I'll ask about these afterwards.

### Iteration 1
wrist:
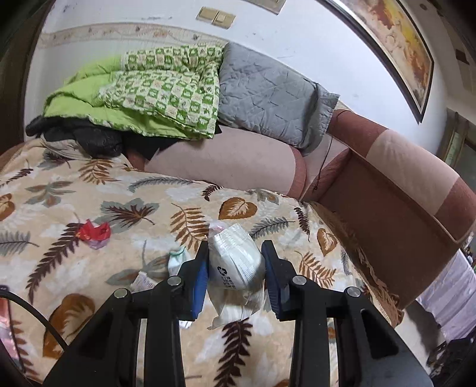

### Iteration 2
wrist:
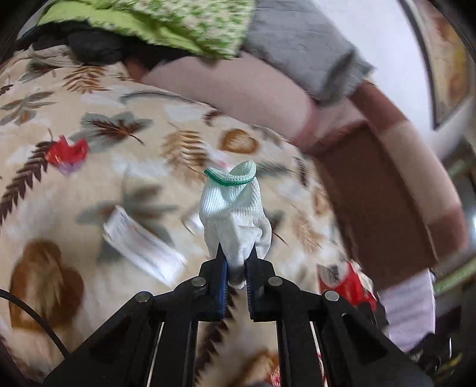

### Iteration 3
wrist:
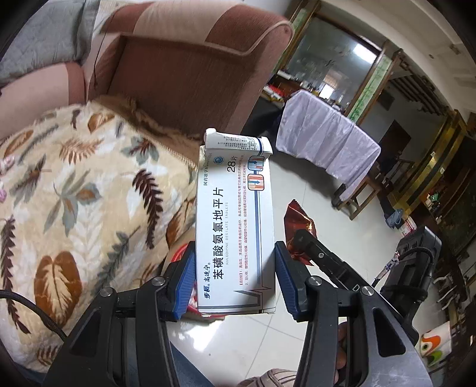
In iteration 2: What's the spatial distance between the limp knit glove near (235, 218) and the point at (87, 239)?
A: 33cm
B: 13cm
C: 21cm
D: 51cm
C
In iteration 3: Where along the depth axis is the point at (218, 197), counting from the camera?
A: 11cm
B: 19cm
A
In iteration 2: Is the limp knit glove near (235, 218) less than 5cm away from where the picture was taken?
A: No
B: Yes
A
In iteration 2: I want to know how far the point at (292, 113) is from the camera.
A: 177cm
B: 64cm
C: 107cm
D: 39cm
B
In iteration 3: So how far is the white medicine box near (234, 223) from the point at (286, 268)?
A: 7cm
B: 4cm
B
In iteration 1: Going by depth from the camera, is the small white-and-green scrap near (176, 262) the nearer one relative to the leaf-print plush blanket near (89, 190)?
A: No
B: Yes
B
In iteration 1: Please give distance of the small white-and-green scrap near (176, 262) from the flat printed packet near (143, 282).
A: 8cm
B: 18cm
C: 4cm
A
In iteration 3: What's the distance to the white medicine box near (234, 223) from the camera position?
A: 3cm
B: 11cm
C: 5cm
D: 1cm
B
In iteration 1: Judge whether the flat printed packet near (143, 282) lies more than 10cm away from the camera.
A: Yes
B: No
A
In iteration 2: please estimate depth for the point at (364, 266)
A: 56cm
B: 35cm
A
